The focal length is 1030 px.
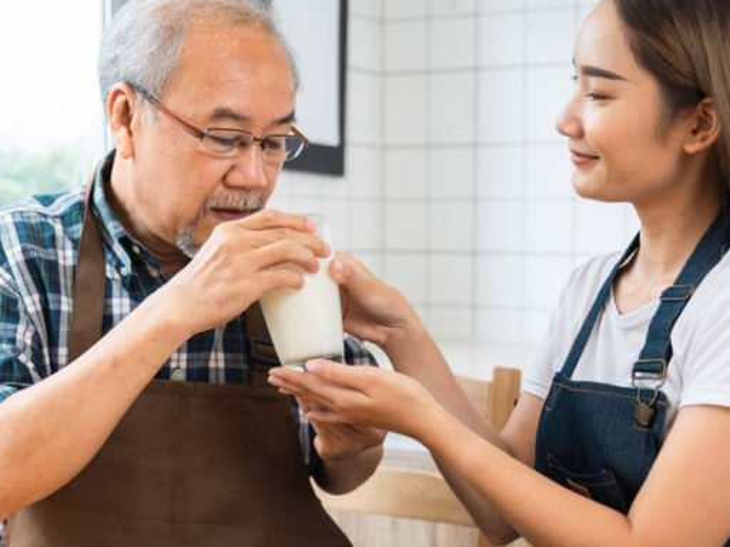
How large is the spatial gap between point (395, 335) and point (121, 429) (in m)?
0.38

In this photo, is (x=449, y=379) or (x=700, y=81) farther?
(x=449, y=379)

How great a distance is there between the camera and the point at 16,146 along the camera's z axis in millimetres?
2062

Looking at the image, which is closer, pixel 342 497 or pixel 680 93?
pixel 680 93

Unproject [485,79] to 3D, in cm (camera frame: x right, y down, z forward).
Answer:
(36, -58, 305)

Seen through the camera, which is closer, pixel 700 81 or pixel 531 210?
pixel 700 81

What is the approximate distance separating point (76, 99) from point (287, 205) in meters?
0.72

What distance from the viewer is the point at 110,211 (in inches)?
55.6

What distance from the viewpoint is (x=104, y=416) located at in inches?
43.6

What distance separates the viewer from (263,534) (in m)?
1.35

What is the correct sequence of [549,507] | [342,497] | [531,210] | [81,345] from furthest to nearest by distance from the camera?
[531,210] > [342,497] > [81,345] > [549,507]

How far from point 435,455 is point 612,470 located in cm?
21

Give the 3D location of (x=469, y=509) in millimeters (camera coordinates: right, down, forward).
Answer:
(143, 322, 1400)

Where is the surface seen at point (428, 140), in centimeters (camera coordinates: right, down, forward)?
(19, -41, 315)

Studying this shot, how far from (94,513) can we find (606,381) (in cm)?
65

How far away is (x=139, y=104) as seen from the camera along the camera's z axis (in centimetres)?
137

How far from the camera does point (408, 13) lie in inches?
124

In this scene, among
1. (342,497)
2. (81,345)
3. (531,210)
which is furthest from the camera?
(531,210)

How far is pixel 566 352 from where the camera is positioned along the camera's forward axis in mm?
1417

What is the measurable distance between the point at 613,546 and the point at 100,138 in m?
1.52

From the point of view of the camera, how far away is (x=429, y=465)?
2103mm

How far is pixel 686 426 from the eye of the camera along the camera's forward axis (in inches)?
42.8

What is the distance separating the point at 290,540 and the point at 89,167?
1140 millimetres
